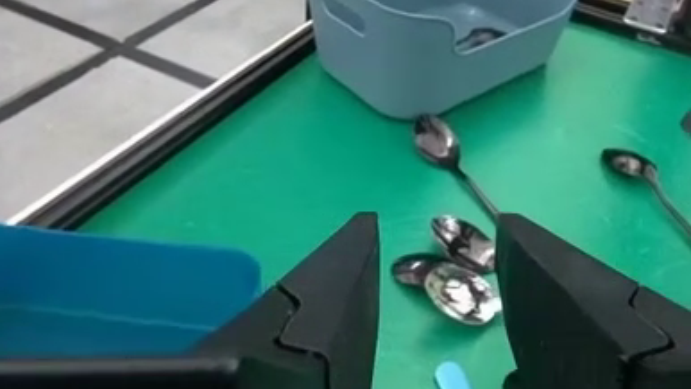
Relative distance to fingertips: is the dark spoon seen at column 623, row 162 or the blue handle seen at column 453, row 384 closer? blue handle
